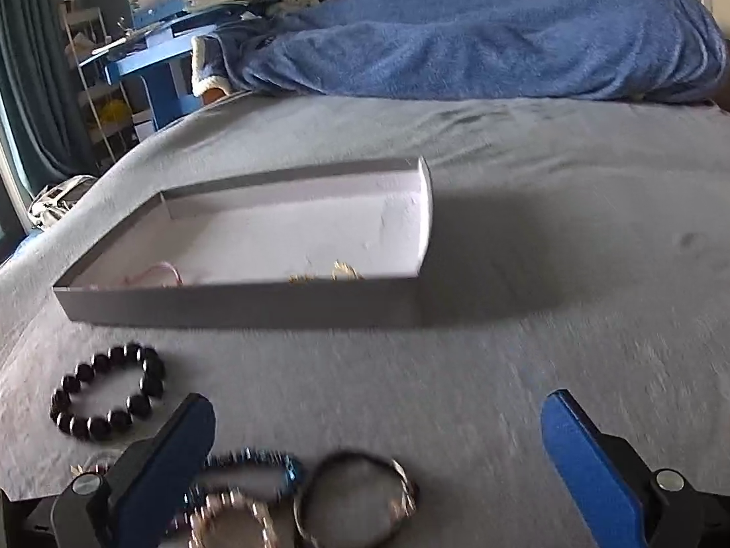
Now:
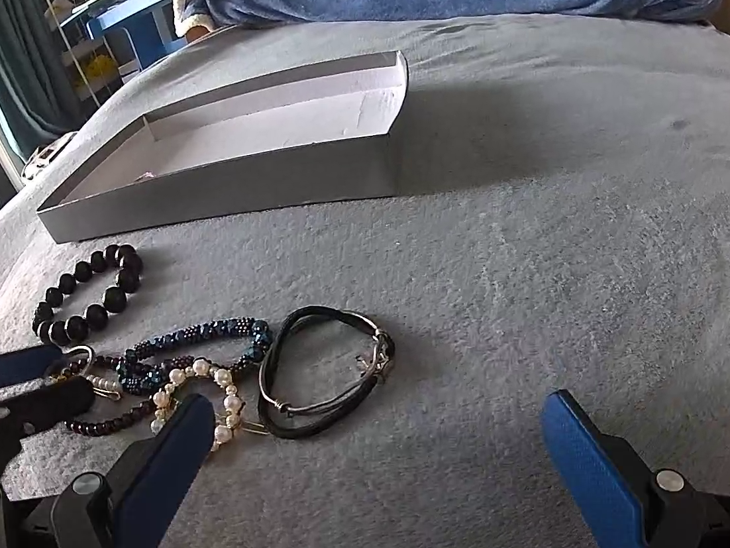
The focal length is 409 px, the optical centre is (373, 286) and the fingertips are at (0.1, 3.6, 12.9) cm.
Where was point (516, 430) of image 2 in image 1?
out of view
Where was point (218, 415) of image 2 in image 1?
[256, 545]
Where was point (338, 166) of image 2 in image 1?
[365, 300]
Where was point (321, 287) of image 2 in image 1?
[350, 425]
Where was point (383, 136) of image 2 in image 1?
[412, 278]
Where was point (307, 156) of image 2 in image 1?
[335, 289]
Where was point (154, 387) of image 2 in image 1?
[189, 509]
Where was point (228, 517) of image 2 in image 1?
out of view
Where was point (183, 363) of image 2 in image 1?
[219, 491]
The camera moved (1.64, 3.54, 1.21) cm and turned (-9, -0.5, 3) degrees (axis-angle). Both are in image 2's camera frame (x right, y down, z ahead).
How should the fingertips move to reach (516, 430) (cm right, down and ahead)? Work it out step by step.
Match in image 1: out of view, so can't triangulate
Estimated depth ≈ 11.7 cm
Right of the camera ≈ 4.5 cm
Down from the camera ≈ 4.5 cm
Offset = (right, down, depth) - fingertips = (4.5, 4.5, 11.7) - (0.1, 3.6, 12.9) = (4.4, 0.9, -1.2) cm
If I closed now, would that point be between the fingertips? maybe
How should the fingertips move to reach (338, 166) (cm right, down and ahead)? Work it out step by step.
Match in image 1: (365, 300)
Lens distortion: small
Without the rotation = (365, 300) rotated by (9, 0.5, -3) degrees = (368, 236)
Disparity in y = 236 - 166 = 70 px
Pixels from centre = 236 - 286 = -50 px
Depth = (focal length · move down - pixels from centre · move ahead) / disparity = (409 · 3.54 - (-50) · 1.21) / 70 = (1447.86 - (-60.5)) / 70 = 1508.36 / 70 = 21.5 cm
Right of the camera ≈ -1.9 cm
Down from the camera ≈ -6.5 cm
Offset = (right, down, depth) - fingertips = (-1.9, -6.5, 21.5) - (0.1, 3.6, 12.9) = (-2.0, -10.1, 8.6) cm
If I closed now, would that point be between the fingertips? no
